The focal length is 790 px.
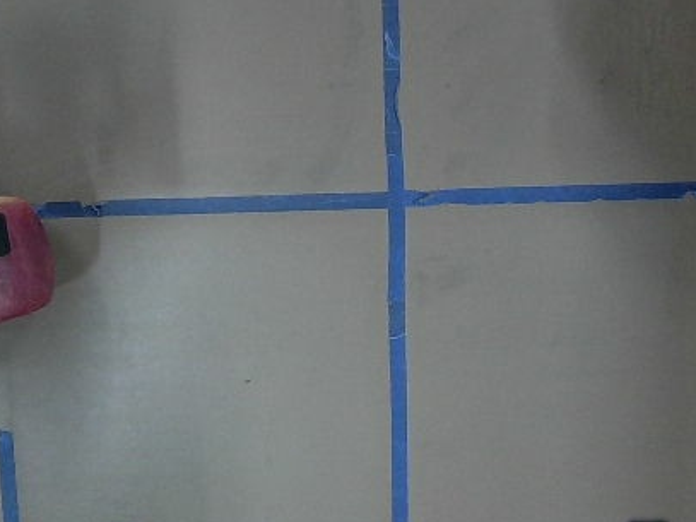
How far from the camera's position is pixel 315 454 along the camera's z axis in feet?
1.625

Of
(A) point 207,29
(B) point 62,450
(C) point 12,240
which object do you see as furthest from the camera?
(B) point 62,450

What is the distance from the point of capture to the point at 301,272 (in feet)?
1.575

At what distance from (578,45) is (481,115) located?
70 millimetres

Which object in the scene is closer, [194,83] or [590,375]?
[194,83]

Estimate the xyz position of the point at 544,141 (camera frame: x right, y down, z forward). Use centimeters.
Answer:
(11.7, -7.1, 47.3)

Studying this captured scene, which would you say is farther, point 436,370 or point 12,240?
point 436,370

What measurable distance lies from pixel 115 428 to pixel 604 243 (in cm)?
32.1

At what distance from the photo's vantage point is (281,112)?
0.467m

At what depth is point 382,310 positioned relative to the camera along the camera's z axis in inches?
19.07

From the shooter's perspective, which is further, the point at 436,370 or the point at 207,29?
the point at 436,370

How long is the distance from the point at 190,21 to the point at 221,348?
196 mm

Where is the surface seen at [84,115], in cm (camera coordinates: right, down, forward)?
(-15.6, -8.6, 46.4)

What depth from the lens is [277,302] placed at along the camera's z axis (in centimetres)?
48.2

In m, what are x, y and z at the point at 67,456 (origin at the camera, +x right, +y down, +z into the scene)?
(-0.175, 0.122, 0.491)

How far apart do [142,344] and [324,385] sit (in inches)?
4.50

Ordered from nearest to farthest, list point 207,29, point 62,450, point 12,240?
1. point 12,240
2. point 207,29
3. point 62,450

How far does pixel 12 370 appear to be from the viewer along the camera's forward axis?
0.482 meters

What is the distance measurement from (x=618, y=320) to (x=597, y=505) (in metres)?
0.119

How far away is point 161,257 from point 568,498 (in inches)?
11.63

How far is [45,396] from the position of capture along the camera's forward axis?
48.5cm

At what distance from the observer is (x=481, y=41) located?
465 mm

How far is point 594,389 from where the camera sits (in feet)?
1.624
